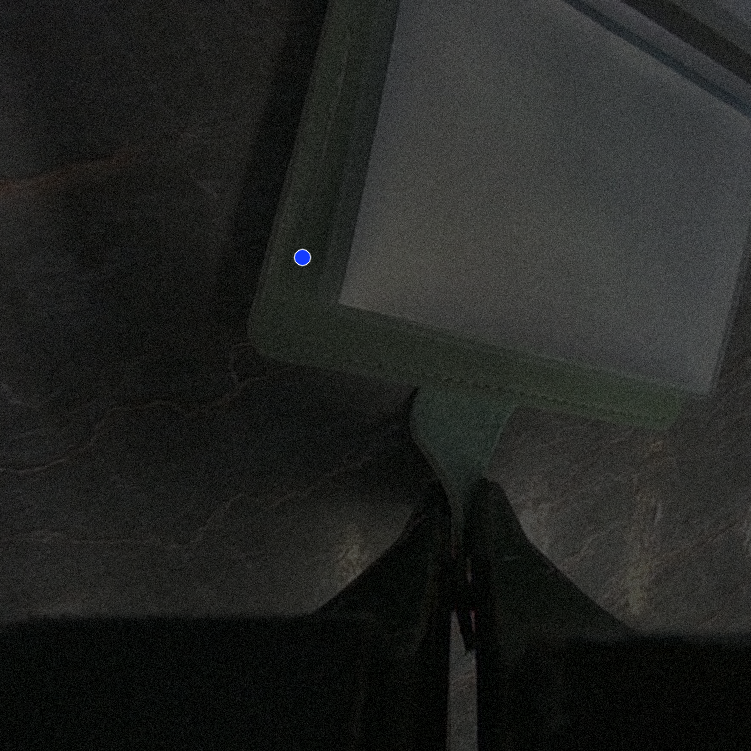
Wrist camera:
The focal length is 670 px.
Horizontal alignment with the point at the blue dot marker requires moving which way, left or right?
left
